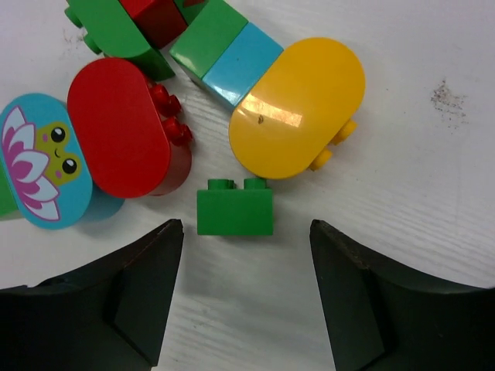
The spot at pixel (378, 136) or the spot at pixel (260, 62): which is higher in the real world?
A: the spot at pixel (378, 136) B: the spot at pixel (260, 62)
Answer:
B
